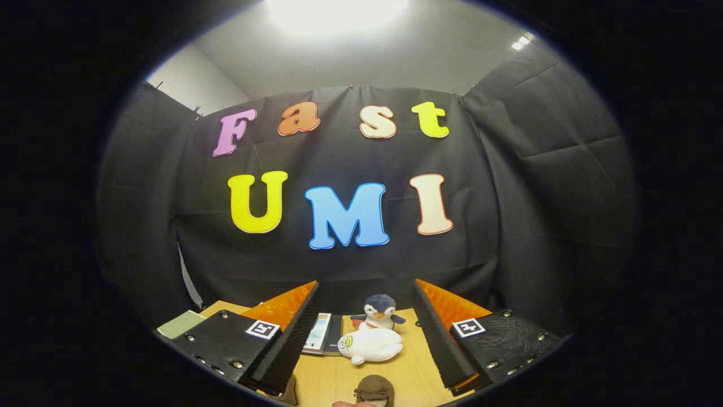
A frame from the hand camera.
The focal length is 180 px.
Question: distance camera the surface at [371, 159]
Measure in centimetres.
Answer: 76.3

Question: please estimate depth for the surface at [260, 241]
Measure in centimetres.
Answer: 71.2

Question: Can you see whether the surface at [517, 170] or the surface at [357, 93] is farther from the camera?
Answer: surface at [357, 93]

